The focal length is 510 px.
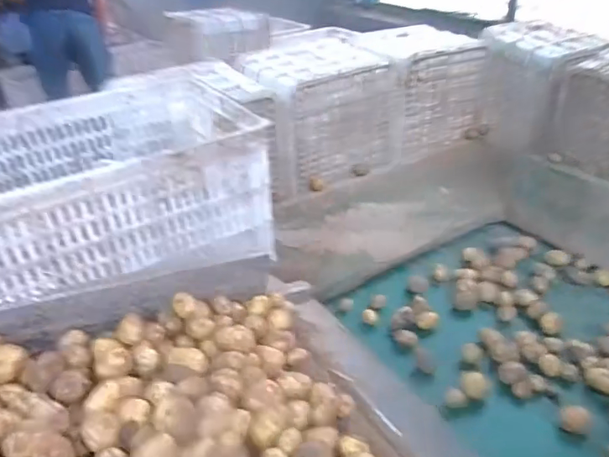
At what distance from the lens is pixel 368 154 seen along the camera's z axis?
55.95 inches

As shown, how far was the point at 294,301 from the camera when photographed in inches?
43.34

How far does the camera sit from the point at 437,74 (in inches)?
56.61

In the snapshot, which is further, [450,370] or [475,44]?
[475,44]

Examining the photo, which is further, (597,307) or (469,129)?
(469,129)

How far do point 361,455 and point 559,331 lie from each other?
2.059 ft

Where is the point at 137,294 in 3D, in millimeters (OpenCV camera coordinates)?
(-254, 101, 781)

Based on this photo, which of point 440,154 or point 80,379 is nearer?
point 80,379

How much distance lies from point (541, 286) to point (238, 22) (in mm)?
1321

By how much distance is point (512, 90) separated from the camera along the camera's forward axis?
1.49 m

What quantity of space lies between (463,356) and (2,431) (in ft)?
2.65

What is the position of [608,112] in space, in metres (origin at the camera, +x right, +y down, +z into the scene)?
(0.756, -0.287, 1.271)

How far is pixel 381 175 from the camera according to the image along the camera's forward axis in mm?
1450

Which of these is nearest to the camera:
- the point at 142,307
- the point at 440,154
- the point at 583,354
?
the point at 142,307

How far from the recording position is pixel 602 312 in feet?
3.45

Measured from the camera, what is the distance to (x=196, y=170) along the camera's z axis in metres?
0.80

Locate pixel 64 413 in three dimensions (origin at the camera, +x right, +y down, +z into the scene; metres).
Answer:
(-0.279, 0.215, 0.594)

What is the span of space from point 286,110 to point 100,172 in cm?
62.0

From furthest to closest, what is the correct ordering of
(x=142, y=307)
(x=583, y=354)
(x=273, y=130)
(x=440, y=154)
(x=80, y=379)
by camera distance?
(x=440, y=154) → (x=273, y=130) → (x=583, y=354) → (x=142, y=307) → (x=80, y=379)

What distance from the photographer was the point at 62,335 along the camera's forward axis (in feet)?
2.39

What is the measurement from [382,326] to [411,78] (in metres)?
0.70

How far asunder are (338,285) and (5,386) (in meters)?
0.70

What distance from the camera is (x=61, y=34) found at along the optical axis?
2417 millimetres
